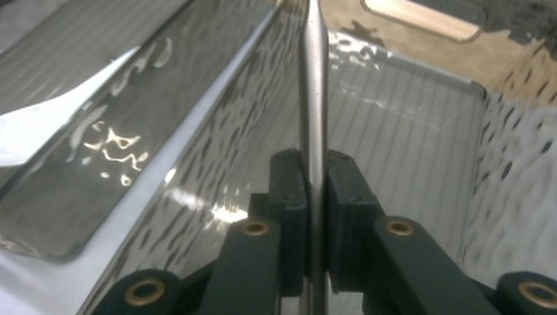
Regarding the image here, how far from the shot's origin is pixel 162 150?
0.708ft

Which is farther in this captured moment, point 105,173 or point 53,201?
point 105,173

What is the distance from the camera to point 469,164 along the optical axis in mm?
226

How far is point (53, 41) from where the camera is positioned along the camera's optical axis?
24.9 cm

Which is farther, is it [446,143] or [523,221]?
[446,143]

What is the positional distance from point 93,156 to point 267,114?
11.5 centimetres

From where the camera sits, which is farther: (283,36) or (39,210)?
(283,36)

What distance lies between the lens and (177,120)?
218mm

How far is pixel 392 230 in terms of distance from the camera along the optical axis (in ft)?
0.226

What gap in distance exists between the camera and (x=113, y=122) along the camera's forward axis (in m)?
0.159

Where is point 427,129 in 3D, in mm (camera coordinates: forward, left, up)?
(236, -108, 20)

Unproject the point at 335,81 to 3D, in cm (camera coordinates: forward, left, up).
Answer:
(25.0, -4.4, 5.8)

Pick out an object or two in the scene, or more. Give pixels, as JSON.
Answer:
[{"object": "utensil", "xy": [311, 63]}]

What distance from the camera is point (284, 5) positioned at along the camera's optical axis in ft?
0.589

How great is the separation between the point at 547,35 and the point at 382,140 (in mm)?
117

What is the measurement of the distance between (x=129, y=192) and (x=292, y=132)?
4.40 inches

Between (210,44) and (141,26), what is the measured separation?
88 mm

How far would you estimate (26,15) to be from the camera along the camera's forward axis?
0.245 m
